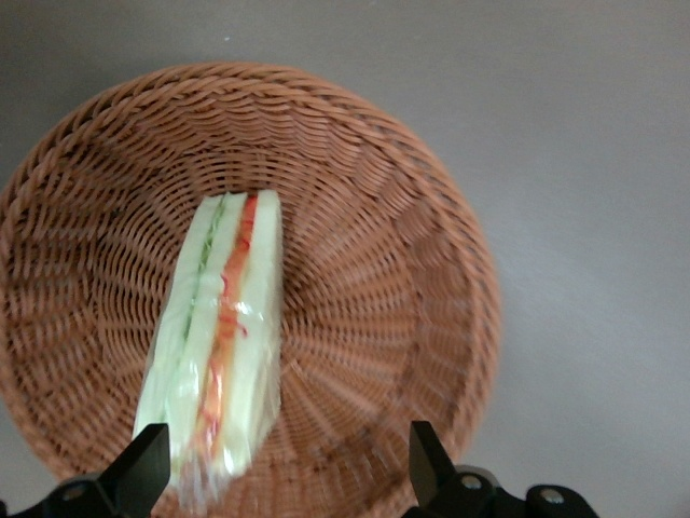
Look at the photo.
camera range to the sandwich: 19.5 centimetres
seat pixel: Not visible
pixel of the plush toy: No plush toy in view
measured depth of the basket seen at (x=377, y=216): 26.1 centimetres
